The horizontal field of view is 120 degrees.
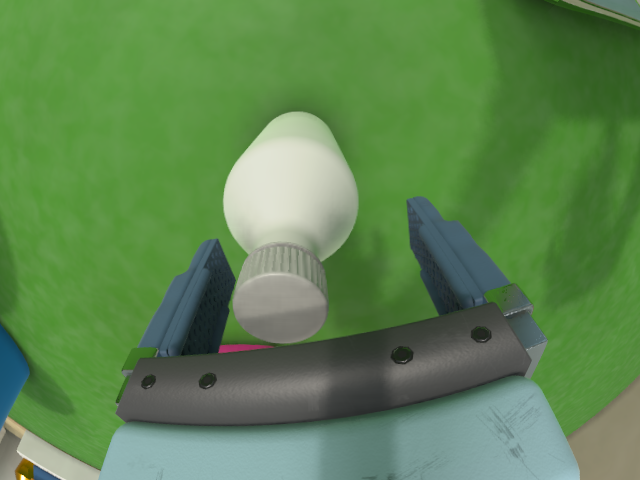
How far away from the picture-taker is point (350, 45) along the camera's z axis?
29.6 cm

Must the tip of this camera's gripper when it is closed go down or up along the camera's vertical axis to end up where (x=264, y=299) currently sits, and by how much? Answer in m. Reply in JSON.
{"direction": "down", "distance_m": 0.020}

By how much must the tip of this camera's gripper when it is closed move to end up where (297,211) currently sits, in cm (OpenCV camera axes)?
(-0.8, -1.5, -0.9)

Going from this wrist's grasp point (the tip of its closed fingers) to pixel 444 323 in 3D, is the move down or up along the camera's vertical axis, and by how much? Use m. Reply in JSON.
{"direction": "down", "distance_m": 0.017}

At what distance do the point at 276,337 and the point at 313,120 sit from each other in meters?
0.22

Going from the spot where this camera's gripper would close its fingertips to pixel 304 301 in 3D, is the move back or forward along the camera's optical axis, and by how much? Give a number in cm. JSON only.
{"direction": "back", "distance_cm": 4.6}

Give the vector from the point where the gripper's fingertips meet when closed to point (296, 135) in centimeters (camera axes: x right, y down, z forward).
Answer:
(-1.2, -6.6, 2.8)

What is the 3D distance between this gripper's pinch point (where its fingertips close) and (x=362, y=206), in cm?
25.2

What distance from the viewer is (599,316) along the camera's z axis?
1.854ft

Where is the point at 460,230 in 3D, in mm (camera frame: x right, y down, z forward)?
(53, -4, 108)

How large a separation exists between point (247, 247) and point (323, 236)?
4.0cm

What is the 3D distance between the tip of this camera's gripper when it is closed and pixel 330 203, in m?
0.02

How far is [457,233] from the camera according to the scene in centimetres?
10.7

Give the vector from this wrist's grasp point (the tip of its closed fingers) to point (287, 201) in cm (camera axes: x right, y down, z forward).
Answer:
(-1.3, -2.0, -0.7)

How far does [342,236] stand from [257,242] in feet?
0.20

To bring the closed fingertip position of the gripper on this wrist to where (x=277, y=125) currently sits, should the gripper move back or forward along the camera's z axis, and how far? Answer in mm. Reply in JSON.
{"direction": "forward", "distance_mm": 82}

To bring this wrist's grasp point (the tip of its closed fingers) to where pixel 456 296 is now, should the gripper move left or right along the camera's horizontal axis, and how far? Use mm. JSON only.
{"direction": "right", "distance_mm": 44}

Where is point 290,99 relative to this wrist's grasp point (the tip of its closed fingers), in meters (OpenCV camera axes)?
(-0.031, -0.162, 0.172)

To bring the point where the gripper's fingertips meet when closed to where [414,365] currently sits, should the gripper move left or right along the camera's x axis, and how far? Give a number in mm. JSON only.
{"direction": "right", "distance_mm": 21}

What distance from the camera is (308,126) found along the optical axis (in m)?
0.23
